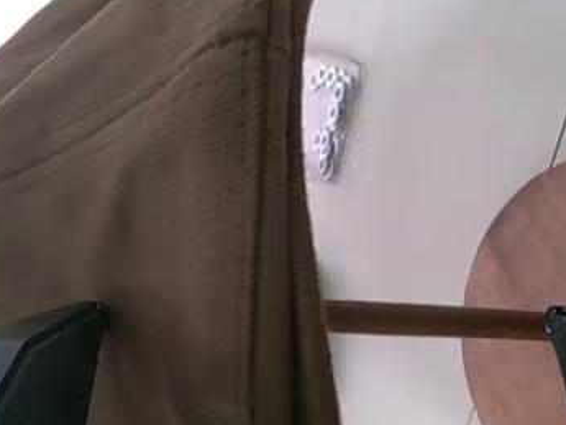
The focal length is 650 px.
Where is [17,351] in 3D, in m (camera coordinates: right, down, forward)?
(-0.031, 0.016, 0.072)

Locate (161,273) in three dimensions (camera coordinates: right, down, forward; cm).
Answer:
(-1.9, 0.9, 9.9)

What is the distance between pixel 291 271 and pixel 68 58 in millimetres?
60

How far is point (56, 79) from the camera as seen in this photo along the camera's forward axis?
0.388 ft

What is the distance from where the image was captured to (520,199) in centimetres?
30.8

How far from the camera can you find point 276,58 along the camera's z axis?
91 millimetres

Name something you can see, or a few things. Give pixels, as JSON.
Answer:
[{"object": "thin slanted rod", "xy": [432, 319]}]

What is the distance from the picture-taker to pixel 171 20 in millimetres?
99

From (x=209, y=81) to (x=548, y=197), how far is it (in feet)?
0.79

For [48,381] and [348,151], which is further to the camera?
[348,151]

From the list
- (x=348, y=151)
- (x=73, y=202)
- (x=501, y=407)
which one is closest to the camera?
(x=73, y=202)

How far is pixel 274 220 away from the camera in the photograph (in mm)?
90

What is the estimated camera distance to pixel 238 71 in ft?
0.29

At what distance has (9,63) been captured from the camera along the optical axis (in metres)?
0.15

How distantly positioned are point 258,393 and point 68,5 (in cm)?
10.8

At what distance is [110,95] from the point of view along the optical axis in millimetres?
105
